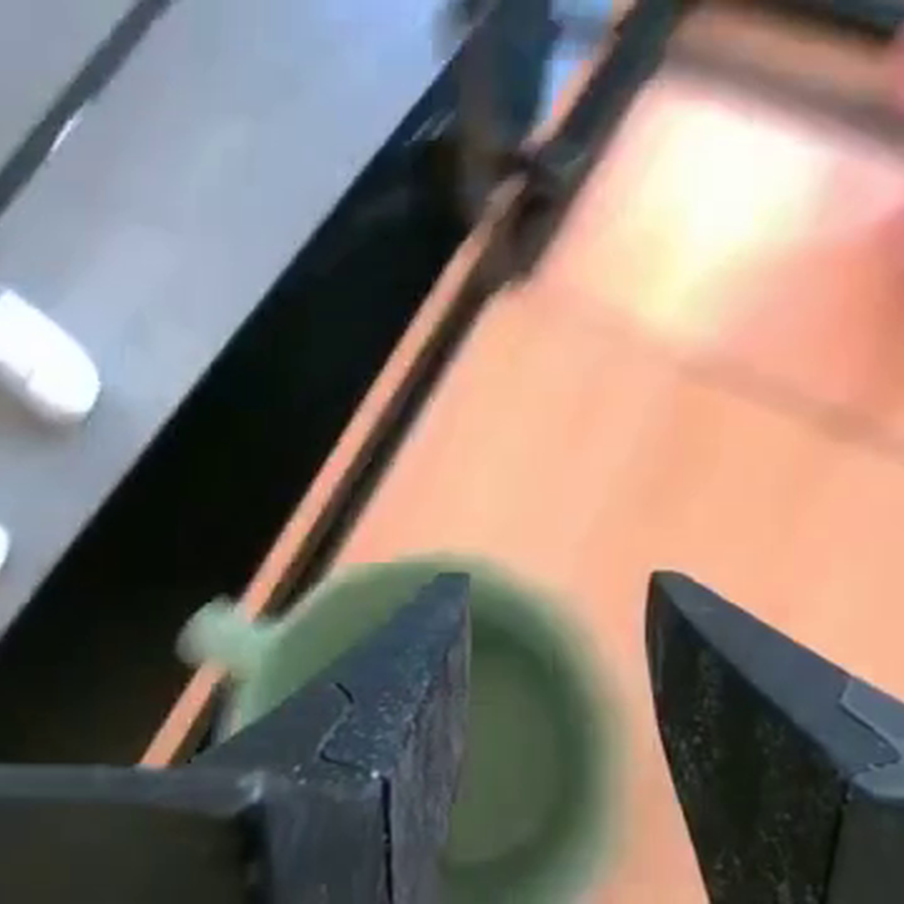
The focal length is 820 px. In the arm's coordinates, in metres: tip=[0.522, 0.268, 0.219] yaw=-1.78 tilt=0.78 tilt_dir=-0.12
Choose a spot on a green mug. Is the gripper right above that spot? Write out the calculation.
Green mug: pixel (536, 794)
Going straight down, the gripper lands at: (560, 692)
Offset right in the image ≈ -0.006 m
Offset up in the image ≈ -0.022 m
Image right, in the arm's axes = (cos(yaw), sin(yaw)) = (cos(-1.78), sin(-1.78)) = (-0.208, -0.978)
Image up, in the arm's axes = (-sin(yaw), cos(yaw)) = (0.978, -0.208)
Move = offset right · image right + offset up · image up = -0.006 · (-0.208, -0.978) + (-0.022) · (0.978, -0.208) = (-0.020, 0.010) m
New position = tip + move = (0.522, 0.268) + (-0.020, 0.010) = (0.502, 0.278) m
Distance to move = √((-0.020)² + 0.010²) = 0.022 m
Lined up (within 0.02 m)? 0.022 ≥ 0.02, so no
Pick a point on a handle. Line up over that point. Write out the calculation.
Handle: pixel (224, 639)
Going straight down, the gripper lands at: (560, 692)
Offset right in the image ≈ -0.081 m
Offset up in the image ≈ 0.015 m
Image right, in the arm's axes = (cos(yaw), sin(yaw)) = (cos(-1.78), sin(-1.78)) = (-0.208, -0.978)
Image up, in the arm's axes = (-sin(yaw), cos(yaw)) = (0.978, -0.208)
Move = offset right · image right + offset up · image up = -0.081 · (-0.208, -0.978) + 0.015 · (0.978, -0.208) = (0.032, 0.076) m
New position = tip + move = (0.522, 0.268) + (0.032, 0.076) = (0.554, 0.344) m
Distance to move = √(0.032² + 0.076²) = 0.082 m
Lined up before the move (within 0.02 m)? 0.082 ≥ 0.02, so no
